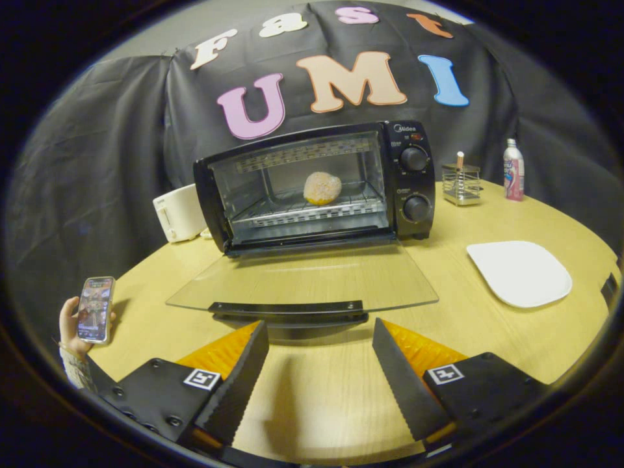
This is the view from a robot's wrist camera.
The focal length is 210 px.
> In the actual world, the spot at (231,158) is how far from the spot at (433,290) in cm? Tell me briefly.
approx 32.5 centimetres
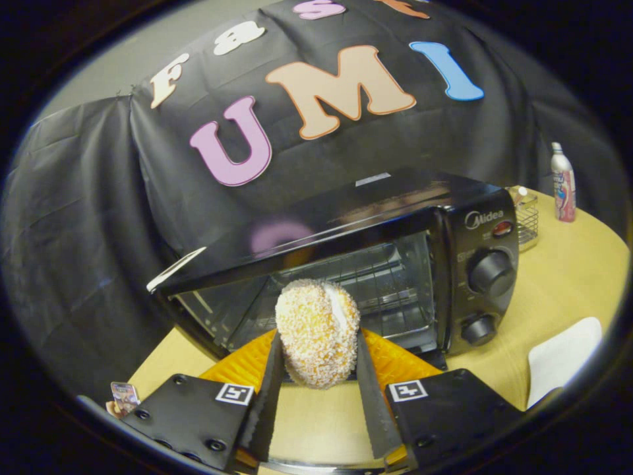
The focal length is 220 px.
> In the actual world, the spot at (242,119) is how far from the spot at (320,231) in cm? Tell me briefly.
approx 61.8 centimetres
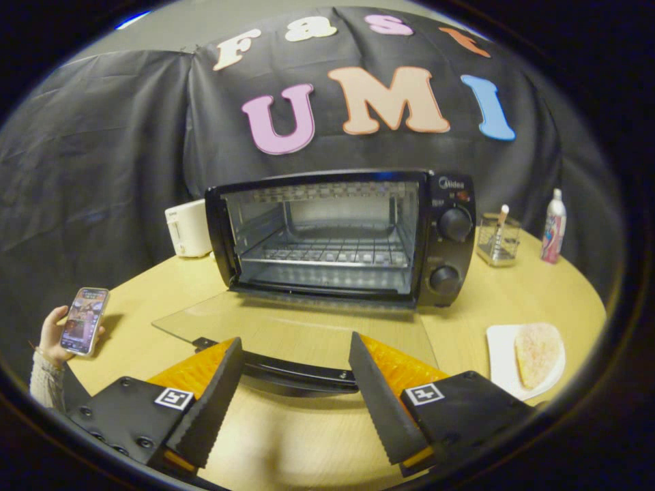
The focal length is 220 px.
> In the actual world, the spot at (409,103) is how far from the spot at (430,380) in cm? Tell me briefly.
approx 78.3 centimetres
